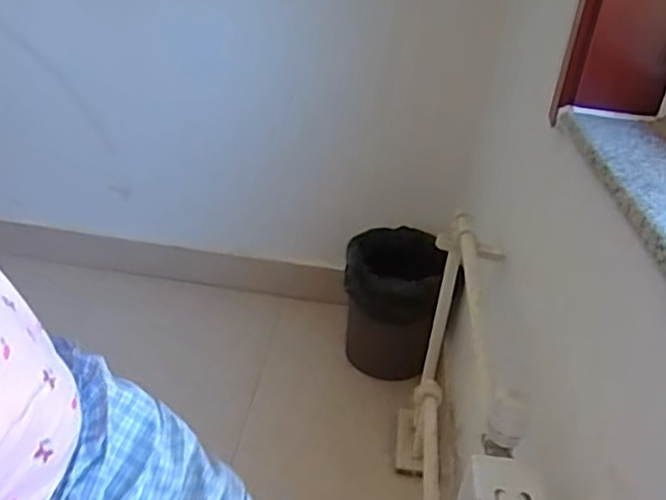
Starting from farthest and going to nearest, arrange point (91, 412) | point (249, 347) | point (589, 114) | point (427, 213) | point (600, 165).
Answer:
1. point (249, 347)
2. point (427, 213)
3. point (589, 114)
4. point (600, 165)
5. point (91, 412)

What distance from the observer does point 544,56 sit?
3.864ft

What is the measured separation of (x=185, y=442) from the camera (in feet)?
1.253

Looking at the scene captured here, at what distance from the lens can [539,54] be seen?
119.5cm

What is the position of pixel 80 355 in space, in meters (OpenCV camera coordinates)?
(-0.131, 0.055, 0.344)

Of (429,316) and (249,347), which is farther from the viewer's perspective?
(249,347)

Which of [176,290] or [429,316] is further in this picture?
[176,290]

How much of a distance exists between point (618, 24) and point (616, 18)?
0.041 feet

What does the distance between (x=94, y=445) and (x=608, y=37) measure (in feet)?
2.936

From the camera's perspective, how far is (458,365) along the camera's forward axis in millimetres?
1190

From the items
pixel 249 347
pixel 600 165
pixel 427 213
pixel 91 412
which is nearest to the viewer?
pixel 91 412

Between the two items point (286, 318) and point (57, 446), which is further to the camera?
point (286, 318)

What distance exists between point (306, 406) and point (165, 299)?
16.90 inches

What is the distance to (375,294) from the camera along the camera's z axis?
1332mm

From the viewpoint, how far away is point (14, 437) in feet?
0.906

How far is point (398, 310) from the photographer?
1.294m

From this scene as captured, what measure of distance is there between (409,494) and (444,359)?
24.8cm

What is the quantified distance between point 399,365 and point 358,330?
113 millimetres

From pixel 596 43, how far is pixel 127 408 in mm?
873

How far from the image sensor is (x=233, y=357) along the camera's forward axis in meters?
1.483

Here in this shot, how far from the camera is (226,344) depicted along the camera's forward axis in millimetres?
1496

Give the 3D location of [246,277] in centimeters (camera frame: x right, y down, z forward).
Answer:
(-20.4, 6.5, 158.1)

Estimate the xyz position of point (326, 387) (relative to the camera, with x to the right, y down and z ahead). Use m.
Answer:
(-0.014, 0.292, 1.411)
